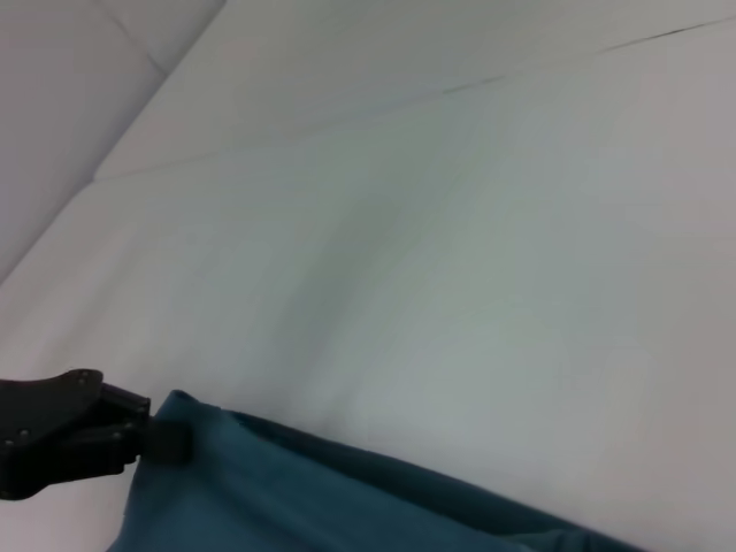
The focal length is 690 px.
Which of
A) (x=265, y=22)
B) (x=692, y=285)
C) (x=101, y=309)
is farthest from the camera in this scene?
(x=265, y=22)

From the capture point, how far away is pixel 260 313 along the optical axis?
1.418ft

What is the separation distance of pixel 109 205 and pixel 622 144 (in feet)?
1.91

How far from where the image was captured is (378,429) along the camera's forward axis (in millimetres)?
311

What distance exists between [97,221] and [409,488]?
585 mm

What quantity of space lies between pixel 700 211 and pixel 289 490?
21.0 cm

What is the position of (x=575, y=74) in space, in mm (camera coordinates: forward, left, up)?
(401, -115, 118)

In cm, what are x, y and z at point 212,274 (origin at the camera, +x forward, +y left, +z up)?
(50.8, 11.8, 0.4)

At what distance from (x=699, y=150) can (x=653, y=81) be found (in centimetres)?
6.6

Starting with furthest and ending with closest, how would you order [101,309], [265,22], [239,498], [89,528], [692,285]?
1. [265,22]
2. [101,309]
3. [89,528]
4. [239,498]
5. [692,285]

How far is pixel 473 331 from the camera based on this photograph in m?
0.32

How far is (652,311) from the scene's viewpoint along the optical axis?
26.9 cm

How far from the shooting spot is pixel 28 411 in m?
0.32

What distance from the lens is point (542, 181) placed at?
14.05 inches

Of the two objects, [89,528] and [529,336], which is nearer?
[529,336]

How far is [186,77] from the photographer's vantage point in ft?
3.00

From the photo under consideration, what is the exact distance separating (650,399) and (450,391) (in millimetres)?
84

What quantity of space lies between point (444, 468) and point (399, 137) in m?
0.26

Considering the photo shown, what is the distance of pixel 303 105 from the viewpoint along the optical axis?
0.61 meters

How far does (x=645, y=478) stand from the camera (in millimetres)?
229

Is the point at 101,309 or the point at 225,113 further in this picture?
the point at 225,113

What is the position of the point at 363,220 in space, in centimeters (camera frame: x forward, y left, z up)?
(43.2, 0.7, 3.7)

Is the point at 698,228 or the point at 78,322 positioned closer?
the point at 698,228
